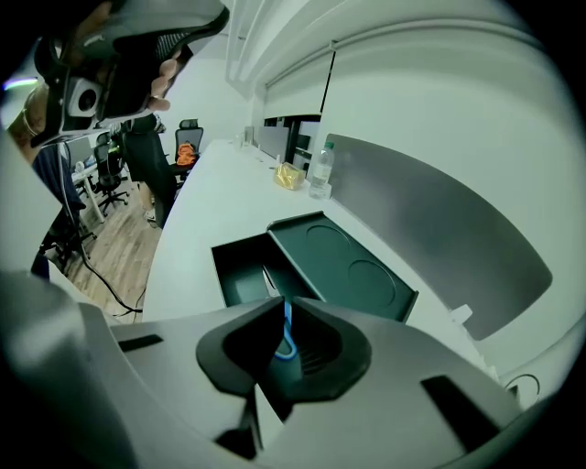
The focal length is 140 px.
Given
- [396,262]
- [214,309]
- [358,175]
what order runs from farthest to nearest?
[358,175] → [396,262] → [214,309]

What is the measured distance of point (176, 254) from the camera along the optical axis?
23.7cm

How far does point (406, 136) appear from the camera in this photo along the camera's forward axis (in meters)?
0.427

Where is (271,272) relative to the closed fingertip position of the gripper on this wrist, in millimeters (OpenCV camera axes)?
(-31, 23, 143)

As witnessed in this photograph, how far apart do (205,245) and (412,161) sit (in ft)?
1.767

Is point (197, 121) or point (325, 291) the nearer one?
point (325, 291)

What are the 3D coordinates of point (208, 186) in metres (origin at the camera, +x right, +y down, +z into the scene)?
(-0.340, -0.184, 0.496)

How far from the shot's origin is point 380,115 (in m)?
0.503

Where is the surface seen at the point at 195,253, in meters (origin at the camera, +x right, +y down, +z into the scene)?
(-0.201, 0.045, 0.252)

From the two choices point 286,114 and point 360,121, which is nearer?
point 360,121

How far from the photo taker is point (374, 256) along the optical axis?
0.756 feet

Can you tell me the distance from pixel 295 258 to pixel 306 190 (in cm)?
49.3

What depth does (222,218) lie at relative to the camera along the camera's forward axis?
1.171 ft

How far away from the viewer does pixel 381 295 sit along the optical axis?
0.171 m

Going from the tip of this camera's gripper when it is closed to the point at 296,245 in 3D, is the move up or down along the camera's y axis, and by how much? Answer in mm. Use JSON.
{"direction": "up", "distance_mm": 31}

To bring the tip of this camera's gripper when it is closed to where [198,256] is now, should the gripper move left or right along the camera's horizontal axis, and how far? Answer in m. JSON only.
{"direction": "left", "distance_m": 0.183}

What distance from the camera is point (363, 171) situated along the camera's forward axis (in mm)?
410

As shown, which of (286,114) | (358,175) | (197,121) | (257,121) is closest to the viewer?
(358,175)

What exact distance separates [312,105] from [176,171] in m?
1.828

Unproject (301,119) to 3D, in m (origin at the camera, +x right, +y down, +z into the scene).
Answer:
(0.128, -1.483, 1.527)

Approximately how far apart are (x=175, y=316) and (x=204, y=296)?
0.057 meters

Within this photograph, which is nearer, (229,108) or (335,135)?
(335,135)

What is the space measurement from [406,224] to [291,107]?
164.5 cm

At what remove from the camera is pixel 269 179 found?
65.3cm

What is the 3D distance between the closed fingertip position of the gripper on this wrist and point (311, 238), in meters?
0.149

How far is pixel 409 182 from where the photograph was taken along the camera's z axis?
285 millimetres

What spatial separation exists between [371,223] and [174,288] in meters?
0.545
